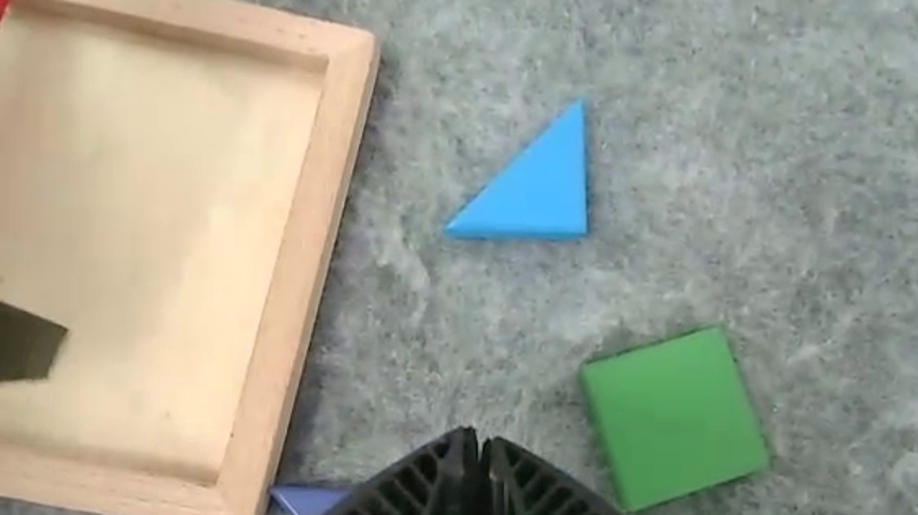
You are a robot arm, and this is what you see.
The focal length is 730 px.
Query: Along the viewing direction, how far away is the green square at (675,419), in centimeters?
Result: I'd estimate 17.2 cm.
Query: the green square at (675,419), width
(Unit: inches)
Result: 1.4 in or so.
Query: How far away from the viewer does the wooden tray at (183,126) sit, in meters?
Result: It's about 0.180 m away.
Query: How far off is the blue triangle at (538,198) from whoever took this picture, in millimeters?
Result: The blue triangle at (538,198) sits about 177 mm away.
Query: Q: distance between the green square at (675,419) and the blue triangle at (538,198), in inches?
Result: It comes to 2.4 in.
